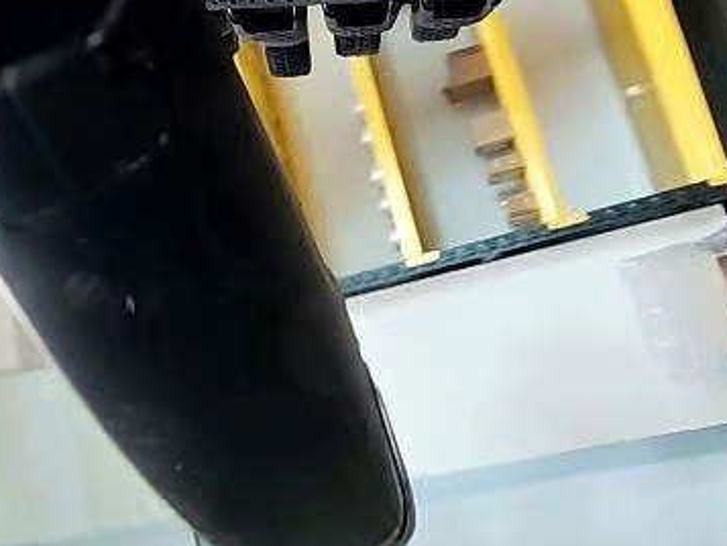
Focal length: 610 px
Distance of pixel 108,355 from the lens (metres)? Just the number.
0.067
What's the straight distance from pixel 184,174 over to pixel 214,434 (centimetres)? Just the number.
3.1
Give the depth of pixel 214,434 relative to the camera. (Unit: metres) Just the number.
0.071
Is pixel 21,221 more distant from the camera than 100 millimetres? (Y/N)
N.
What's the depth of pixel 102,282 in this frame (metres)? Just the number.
0.062
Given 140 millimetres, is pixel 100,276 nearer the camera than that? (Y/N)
Y.
